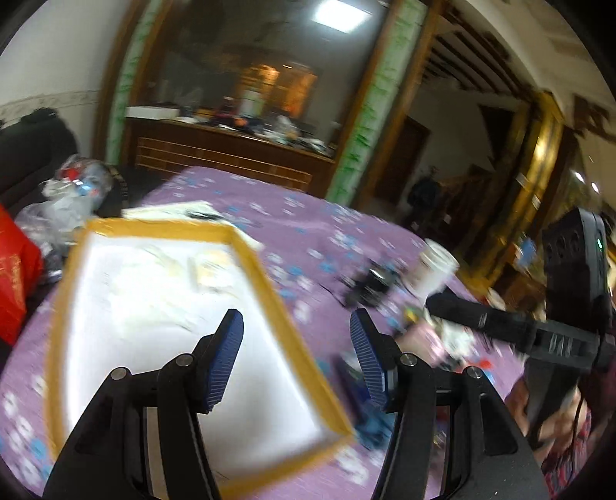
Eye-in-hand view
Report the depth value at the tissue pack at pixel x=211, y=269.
Estimated at 27.9 centimetres.
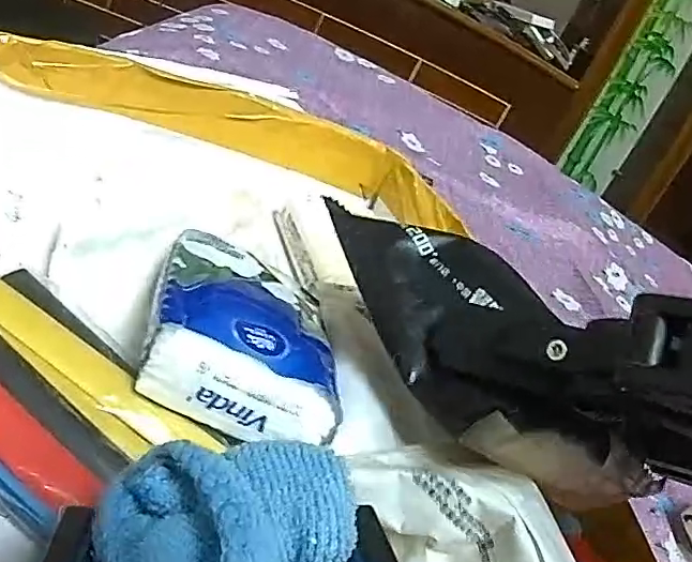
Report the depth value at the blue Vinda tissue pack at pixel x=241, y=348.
Estimated at 16.2 centimetres.
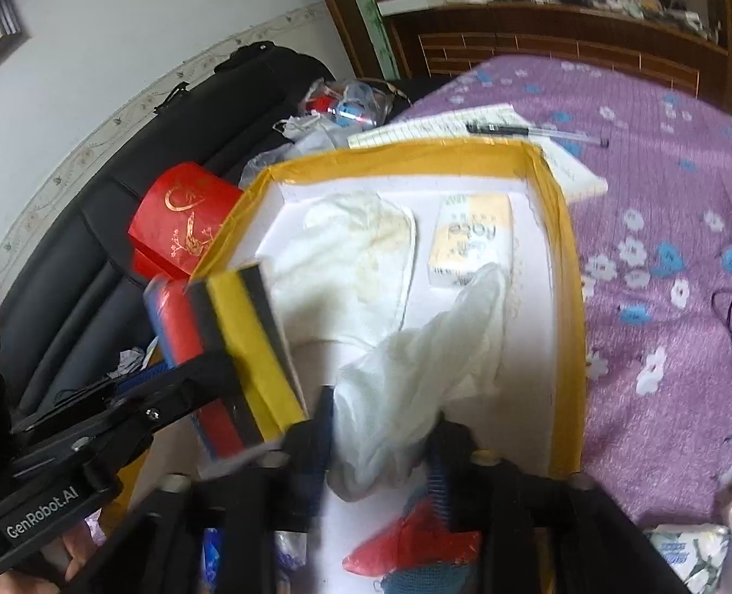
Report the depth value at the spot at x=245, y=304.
Estimated at 12.6 centimetres.
